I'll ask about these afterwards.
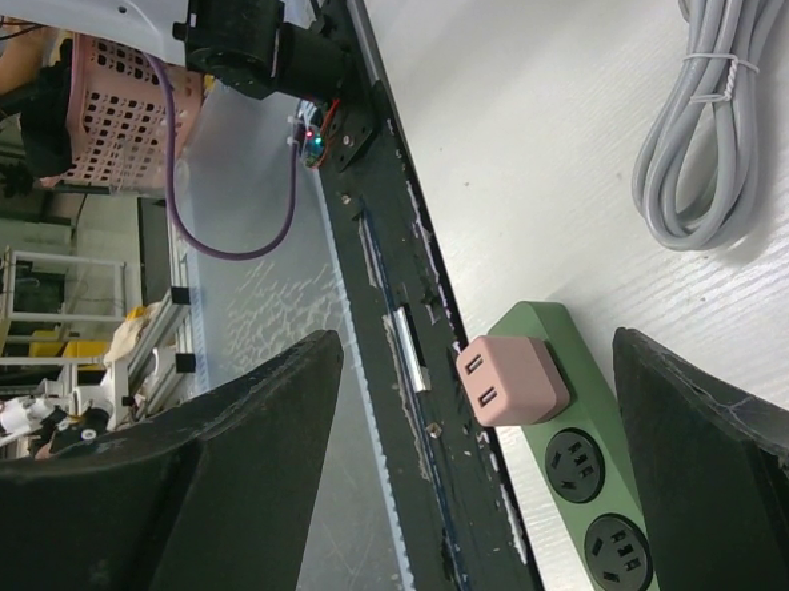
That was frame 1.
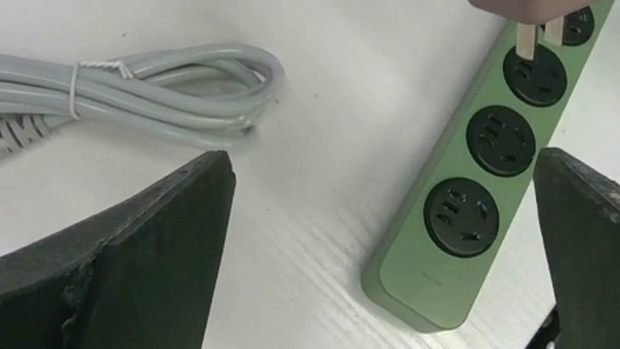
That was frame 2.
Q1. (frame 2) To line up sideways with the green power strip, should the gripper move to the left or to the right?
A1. Right.

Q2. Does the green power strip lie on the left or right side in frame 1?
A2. Right.

